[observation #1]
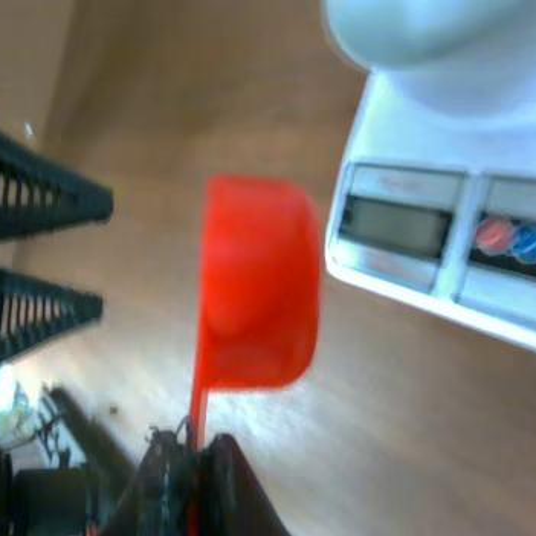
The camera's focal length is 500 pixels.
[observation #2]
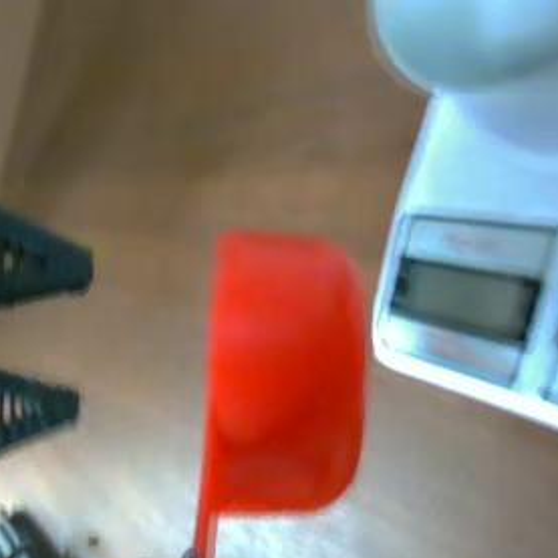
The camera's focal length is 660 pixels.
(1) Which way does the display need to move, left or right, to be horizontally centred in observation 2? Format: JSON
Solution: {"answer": "left"}
